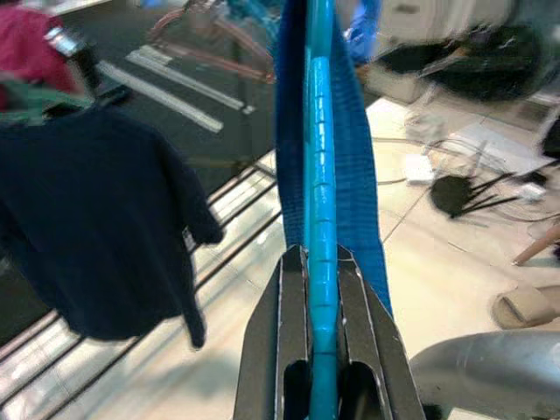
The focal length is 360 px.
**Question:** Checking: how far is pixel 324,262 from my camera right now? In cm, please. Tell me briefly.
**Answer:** About 8.1 cm from the camera.

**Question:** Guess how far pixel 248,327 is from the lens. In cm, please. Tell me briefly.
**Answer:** 7.6 cm or so.

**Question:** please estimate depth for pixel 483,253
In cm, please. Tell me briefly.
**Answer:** Looks like 118.8 cm.

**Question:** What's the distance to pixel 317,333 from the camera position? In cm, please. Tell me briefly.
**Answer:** Roughly 7.5 cm from the viewpoint.

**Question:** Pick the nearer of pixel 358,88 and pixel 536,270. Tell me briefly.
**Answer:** Pixel 358,88 is nearer the lens.

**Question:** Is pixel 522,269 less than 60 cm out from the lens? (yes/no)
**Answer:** no

